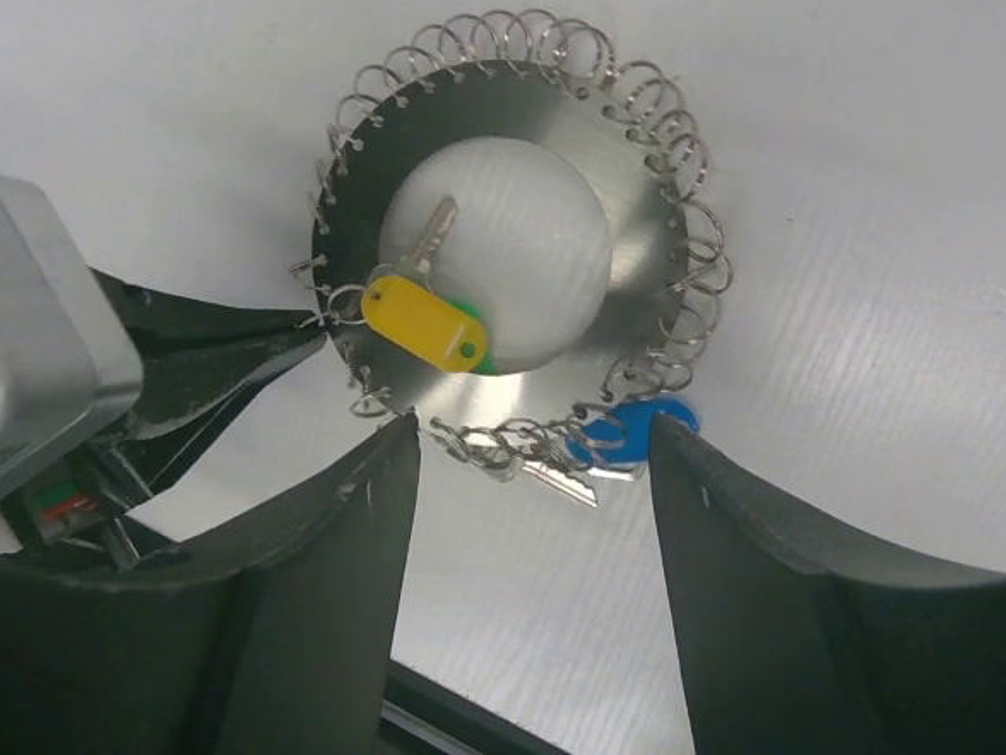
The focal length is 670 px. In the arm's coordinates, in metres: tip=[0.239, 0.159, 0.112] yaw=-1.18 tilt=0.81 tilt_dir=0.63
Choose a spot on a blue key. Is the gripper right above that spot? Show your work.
Blue key: pixel (632, 430)
Going straight down, the gripper lands at: (609, 364)
Error right in the picture ≈ 0.009 m
Error up in the picture ≈ -0.025 m
Picture right, in the arm's axes = (cos(yaw), sin(yaw)) = (cos(-1.18), sin(-1.18)) = (0.381, -0.925)
Picture up, in the arm's axes = (-sin(yaw), cos(yaw)) = (0.925, 0.381)
Move = error right × picture right + error up × picture up = 0.009 × (0.381, -0.925) + (-0.025) × (0.925, 0.381) = (-0.020, -0.018) m
Goal = tip + move = (0.239, 0.159) + (-0.020, -0.018) = (0.219, 0.141) m
Distance to move = √((-0.020)² + (-0.018)²) = 0.027 m
Lined up (within 0.02 m)? 0.027 ≥ 0.02, so no
